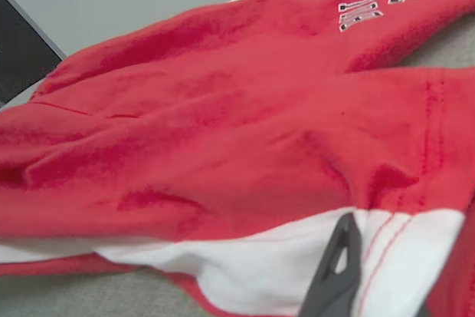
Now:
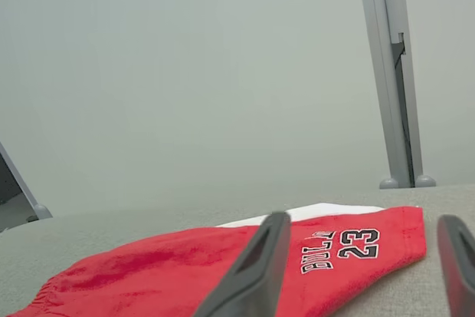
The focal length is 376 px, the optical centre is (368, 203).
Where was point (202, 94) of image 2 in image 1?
out of view
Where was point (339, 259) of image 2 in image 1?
[390, 6]
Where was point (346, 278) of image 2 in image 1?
[404, 20]
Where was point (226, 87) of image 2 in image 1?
out of view
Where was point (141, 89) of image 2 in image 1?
out of view
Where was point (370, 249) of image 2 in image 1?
out of view
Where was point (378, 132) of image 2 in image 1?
out of view
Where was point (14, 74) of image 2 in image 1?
out of view
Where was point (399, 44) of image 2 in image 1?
out of view
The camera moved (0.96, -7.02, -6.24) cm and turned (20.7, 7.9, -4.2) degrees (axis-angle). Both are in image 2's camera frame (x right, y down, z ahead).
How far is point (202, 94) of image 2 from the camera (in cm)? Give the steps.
Same point in image 1: out of view, so can't triangulate
Depth by eye ≈ 74.9 cm
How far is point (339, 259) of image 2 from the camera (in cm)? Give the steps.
Same point in image 1: (390, 6)
Lens distortion: small
Corrected for the turn = (390, 6) rotated by (-20.7, -7.9, 4.2) degrees = (346, 157)
Parallax in y = 157 − 259 = -102 px
Pixels from centre = 157 − 203 = -46 px
Depth = (focal length × move down − pixels from centre × move ahead) / parallax = (376 × (-7.02) − (-46) × (-6.24)) / (-102) = (-2639.52 − 287.04) / (-102) = -2926.56 / (-102) = 28.7 cm
